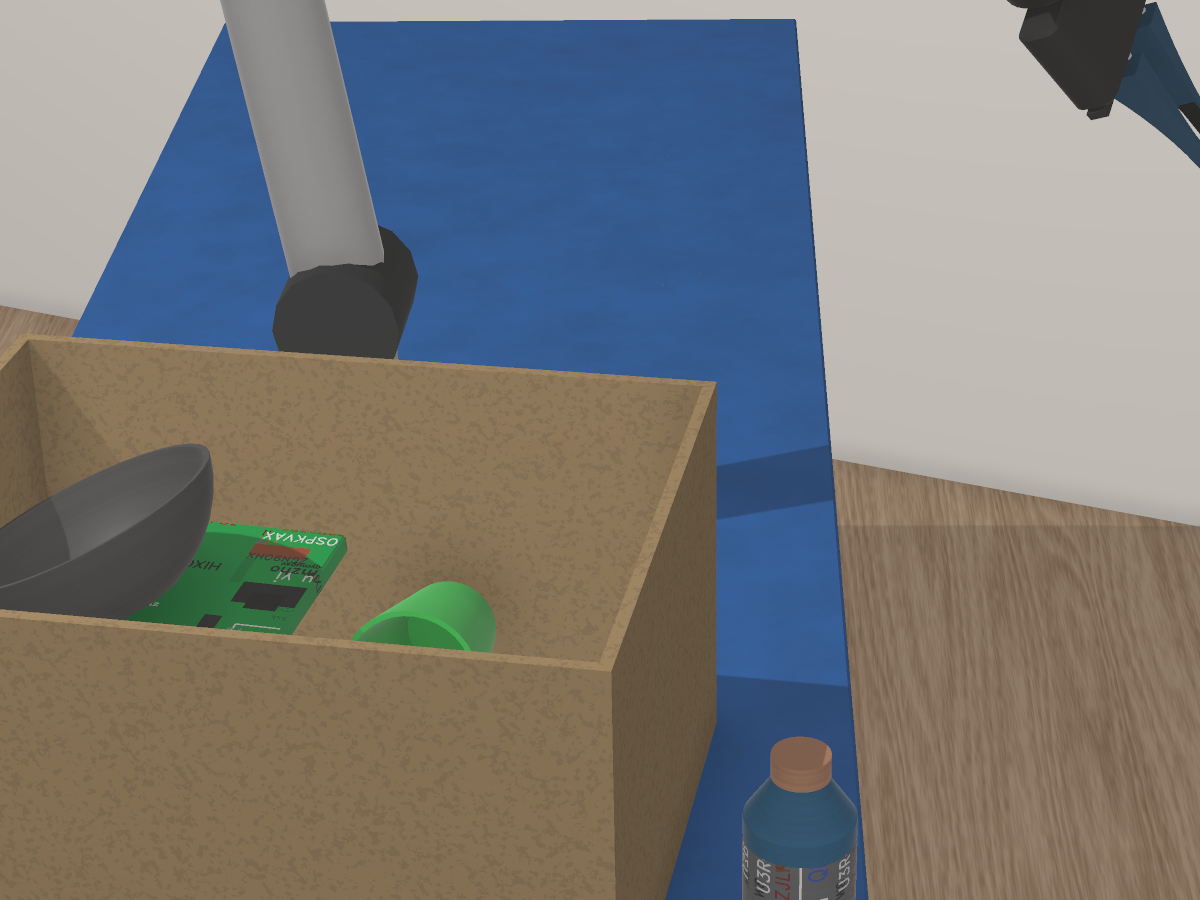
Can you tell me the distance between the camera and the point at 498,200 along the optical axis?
231.2 cm

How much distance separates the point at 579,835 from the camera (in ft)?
4.195

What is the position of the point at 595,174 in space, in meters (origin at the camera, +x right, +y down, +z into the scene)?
(-0.004, -0.236, 2.361)

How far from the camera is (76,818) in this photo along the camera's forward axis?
1333mm

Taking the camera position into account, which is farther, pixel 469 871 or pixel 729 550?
pixel 729 550

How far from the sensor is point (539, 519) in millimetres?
1548

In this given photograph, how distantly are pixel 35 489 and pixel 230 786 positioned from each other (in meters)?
0.347

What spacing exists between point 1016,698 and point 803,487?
1.571 m

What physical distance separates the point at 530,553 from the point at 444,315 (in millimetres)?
577

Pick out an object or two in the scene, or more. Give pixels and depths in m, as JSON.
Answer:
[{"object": "bowl", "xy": [96, 518], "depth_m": 1.515}]

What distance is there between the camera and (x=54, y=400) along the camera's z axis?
157.5 cm

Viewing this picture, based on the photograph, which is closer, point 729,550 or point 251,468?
point 251,468

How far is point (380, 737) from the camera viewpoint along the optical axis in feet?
4.184

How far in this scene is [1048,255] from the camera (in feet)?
11.954

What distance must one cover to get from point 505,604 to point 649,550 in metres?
0.263

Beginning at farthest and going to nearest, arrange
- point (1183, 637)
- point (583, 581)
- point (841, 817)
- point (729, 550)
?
point (1183, 637), point (729, 550), point (583, 581), point (841, 817)

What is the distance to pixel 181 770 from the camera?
130.7 centimetres

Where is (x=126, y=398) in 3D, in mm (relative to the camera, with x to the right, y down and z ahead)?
(-269, -29, 1565)
